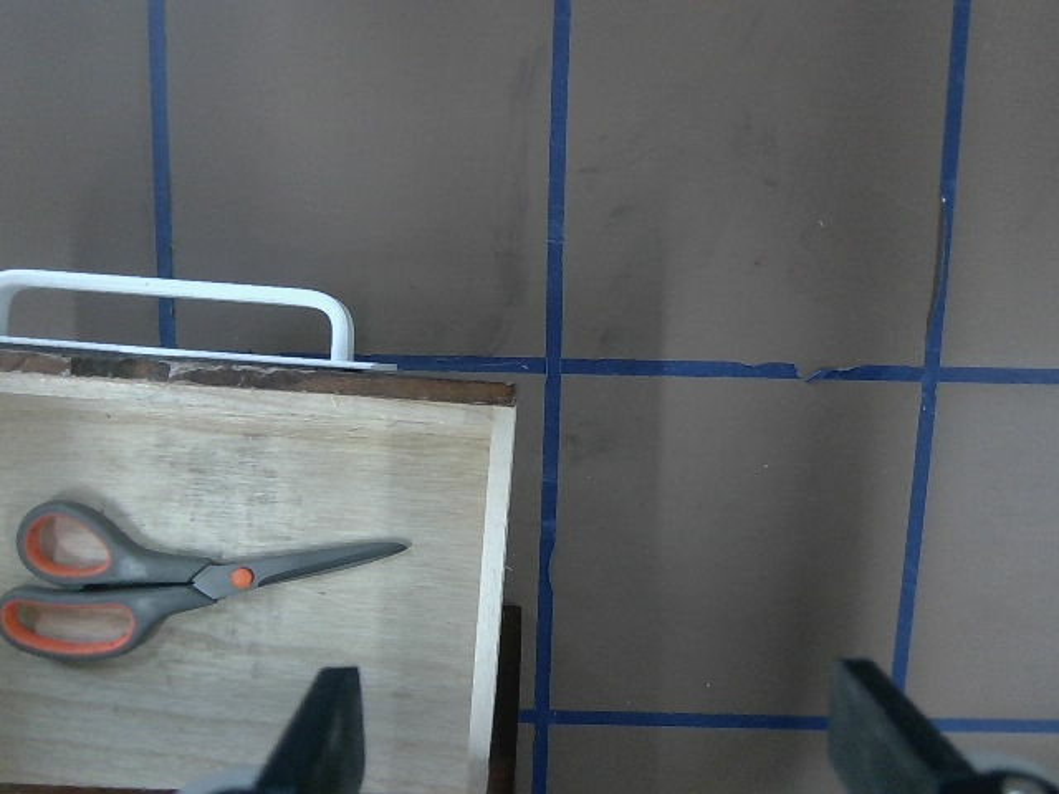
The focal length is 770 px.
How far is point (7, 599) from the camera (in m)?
0.361
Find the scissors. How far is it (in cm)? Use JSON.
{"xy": [123, 588], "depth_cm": 36.6}
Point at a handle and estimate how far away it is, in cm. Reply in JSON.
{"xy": [57, 624], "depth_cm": 36.7}
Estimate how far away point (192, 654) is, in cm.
37.3
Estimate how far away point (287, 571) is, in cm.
36.6
